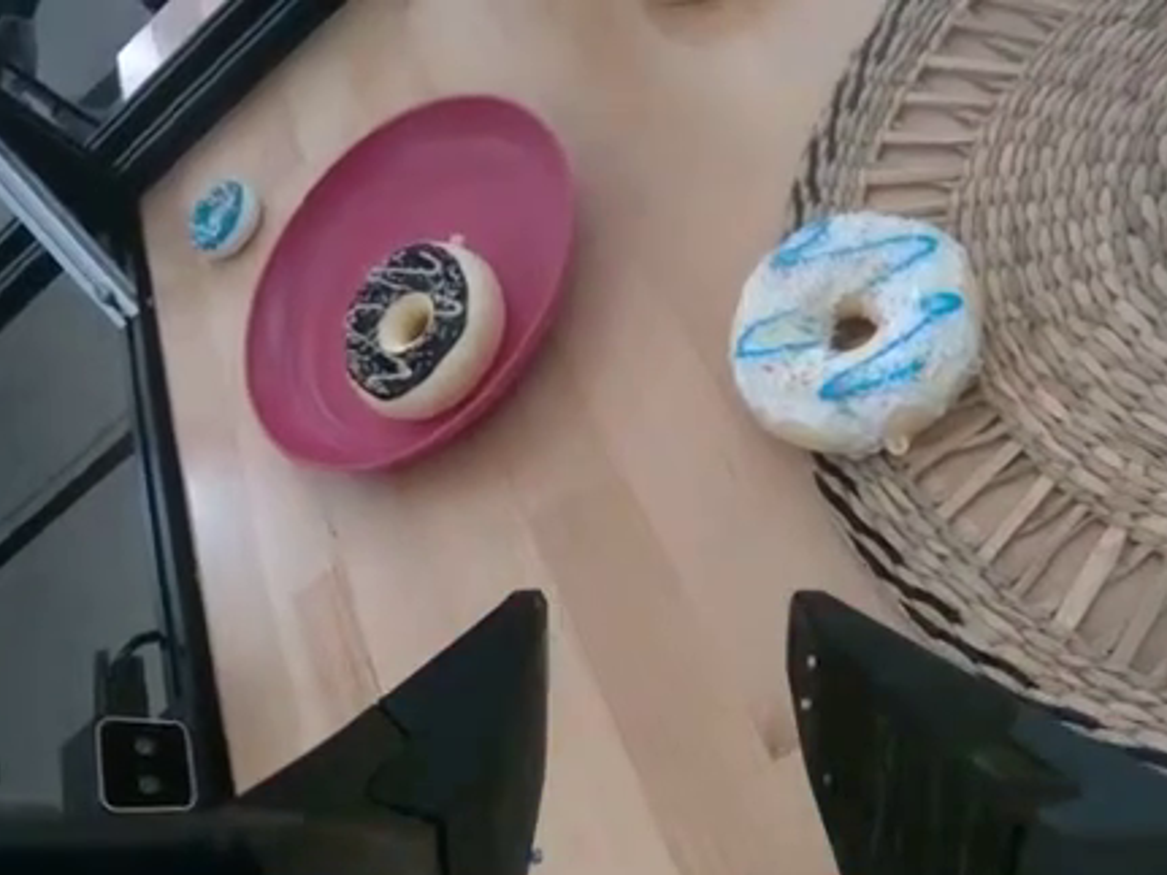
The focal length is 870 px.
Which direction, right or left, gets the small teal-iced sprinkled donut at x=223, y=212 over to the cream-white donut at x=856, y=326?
right
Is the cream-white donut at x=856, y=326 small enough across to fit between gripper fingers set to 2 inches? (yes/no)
no
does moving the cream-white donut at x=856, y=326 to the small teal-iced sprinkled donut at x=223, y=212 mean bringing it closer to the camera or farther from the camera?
farther
